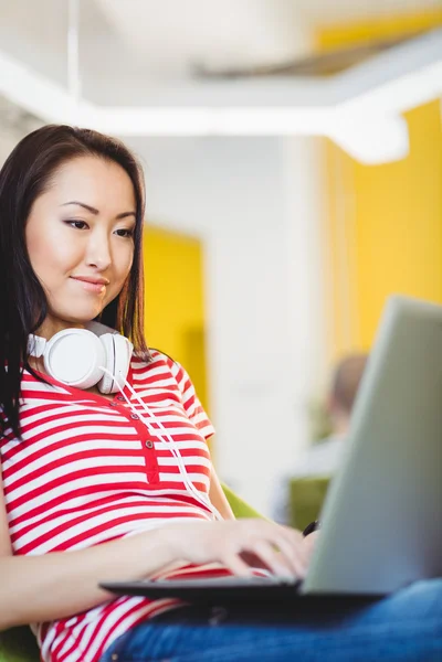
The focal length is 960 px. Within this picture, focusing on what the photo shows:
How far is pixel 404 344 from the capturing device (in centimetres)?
94

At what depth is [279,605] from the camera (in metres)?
1.08

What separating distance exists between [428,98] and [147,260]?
263 inches

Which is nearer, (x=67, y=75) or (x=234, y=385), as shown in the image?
(x=67, y=75)

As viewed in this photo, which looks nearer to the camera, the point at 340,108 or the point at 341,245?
the point at 340,108

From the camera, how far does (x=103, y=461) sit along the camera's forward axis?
1.36 meters

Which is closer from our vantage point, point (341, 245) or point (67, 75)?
point (67, 75)

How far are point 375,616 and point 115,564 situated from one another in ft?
1.11

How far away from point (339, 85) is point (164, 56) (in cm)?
368

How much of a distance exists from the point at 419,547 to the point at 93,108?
165cm

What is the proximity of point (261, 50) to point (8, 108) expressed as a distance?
2.25m

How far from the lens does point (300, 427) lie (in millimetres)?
6633

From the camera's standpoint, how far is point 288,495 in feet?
8.95

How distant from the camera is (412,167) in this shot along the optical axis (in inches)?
275

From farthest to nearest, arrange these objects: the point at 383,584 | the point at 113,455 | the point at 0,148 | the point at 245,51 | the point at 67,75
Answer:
the point at 245,51, the point at 0,148, the point at 67,75, the point at 113,455, the point at 383,584

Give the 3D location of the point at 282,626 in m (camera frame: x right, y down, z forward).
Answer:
(0.07, 0.32, 1.05)

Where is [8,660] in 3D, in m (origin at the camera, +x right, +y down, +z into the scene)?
(-0.30, 0.46, 1.33)

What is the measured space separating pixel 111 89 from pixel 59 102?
3724 mm

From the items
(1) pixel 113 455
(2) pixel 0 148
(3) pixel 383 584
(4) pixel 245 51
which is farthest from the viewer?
(4) pixel 245 51

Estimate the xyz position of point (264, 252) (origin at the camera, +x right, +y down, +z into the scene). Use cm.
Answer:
(31, -57, 688)

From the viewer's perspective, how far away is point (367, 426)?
94 centimetres

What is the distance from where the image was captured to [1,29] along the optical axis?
5027 millimetres

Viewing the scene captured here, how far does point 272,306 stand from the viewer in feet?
22.4
